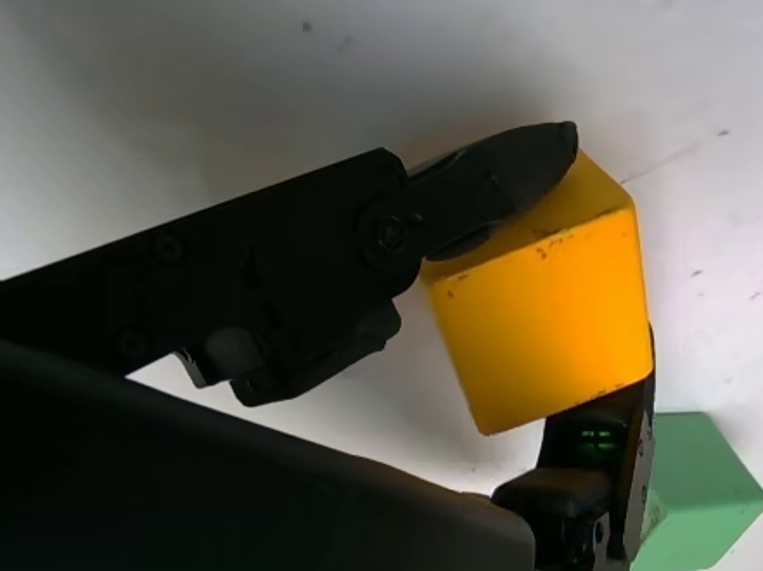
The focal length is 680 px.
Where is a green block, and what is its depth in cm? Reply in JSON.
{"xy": [706, 497], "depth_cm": 23.8}
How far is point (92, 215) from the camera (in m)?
0.153
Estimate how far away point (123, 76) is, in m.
0.135
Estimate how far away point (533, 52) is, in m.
0.156
